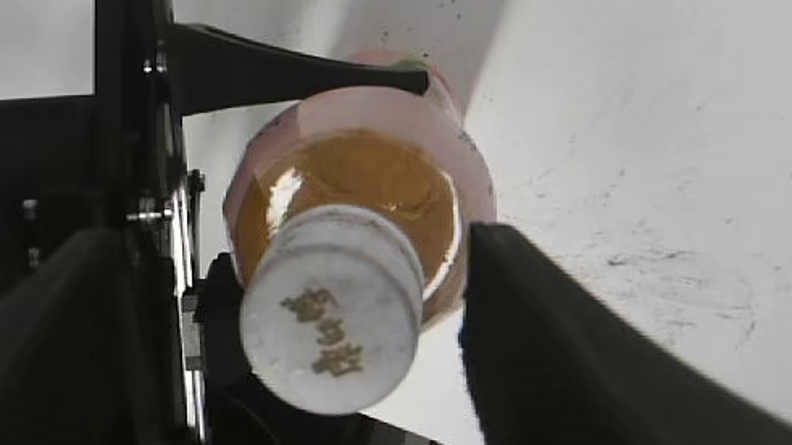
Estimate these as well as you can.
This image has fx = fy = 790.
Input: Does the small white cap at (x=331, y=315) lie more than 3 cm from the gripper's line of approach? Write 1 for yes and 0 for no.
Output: 0
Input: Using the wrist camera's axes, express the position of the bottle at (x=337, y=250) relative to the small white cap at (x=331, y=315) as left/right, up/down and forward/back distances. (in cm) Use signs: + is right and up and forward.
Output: +0.1, +1.1, -0.1
